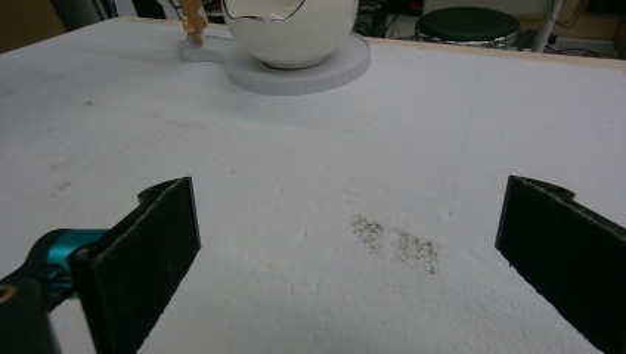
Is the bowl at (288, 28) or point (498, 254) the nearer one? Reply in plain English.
Of the bowl at (288, 28) and point (498, 254), the camera is closer to point (498, 254).
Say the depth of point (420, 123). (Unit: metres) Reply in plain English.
The distance from the camera to point (420, 123) is 0.266 m.
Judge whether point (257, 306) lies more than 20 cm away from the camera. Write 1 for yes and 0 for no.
0
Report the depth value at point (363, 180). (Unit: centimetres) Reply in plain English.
Point (363, 180) appears at a camera distance of 21.8 cm.
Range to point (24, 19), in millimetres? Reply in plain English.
Point (24, 19) lies at roughly 1450 mm from the camera.
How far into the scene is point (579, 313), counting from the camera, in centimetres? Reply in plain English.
Measured from the camera, point (579, 313) is 7.1 cm away.
